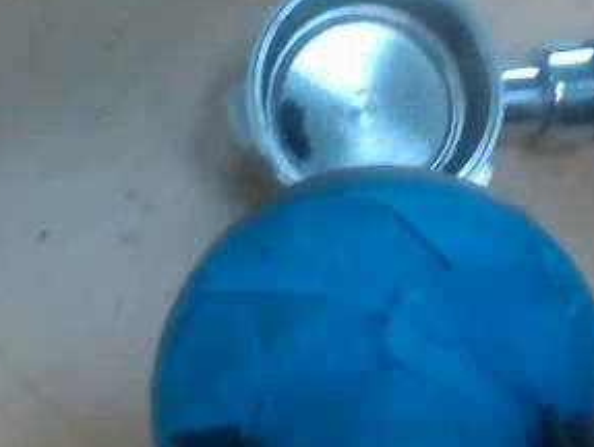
the spot at (208, 367) depth from viewpoint: 4.8 in.
the round-headed blue tamper near (379, 309) distance from lens: 4.6 in.
distance camera to the spot at (417, 410): 4.1 in.
which farther the spot at (197, 141) or the spot at (261, 278): The spot at (197, 141).
range to the spot at (239, 58): 12.9 in.
direct distance the round-headed blue tamper near (379, 309)–the spot at (261, 278): 0.5 in.
the spot at (208, 367) distance from the spot at (123, 63): 8.3 in.
